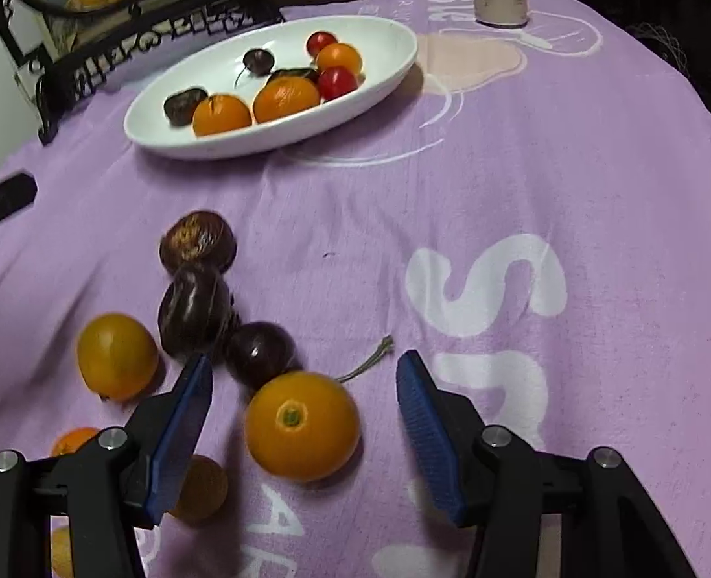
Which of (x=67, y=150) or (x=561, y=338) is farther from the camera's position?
(x=67, y=150)

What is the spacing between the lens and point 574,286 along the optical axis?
14.7 centimetres

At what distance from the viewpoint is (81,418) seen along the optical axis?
14.7 centimetres

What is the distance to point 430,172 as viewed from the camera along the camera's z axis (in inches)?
8.34

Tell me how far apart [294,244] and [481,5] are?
1.256 feet

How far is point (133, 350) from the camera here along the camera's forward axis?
141 mm

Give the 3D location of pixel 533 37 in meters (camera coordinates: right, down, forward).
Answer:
(0.194, -0.253, 0.324)

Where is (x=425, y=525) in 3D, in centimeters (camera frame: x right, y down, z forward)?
(2.4, 7.4, 10.9)

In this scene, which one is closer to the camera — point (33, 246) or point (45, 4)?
point (33, 246)

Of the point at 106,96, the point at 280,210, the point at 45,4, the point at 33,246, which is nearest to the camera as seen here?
the point at 280,210

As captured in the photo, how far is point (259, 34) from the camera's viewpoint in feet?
1.198

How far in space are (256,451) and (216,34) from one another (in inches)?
22.53

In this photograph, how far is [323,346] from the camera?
15.7 cm

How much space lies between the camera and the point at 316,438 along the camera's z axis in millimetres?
104

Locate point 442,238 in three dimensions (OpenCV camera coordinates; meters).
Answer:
(0.041, -0.023, 0.180)

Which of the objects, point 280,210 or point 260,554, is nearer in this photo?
point 260,554

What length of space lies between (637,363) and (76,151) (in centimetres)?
49.6

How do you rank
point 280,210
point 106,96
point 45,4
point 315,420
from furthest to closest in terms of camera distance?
point 106,96 > point 45,4 > point 280,210 > point 315,420

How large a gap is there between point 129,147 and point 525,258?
13.13 inches

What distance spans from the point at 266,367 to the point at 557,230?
139 mm

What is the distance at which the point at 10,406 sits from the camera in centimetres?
15.3

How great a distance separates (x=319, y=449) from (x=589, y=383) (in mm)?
96

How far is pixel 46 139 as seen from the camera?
0.407m
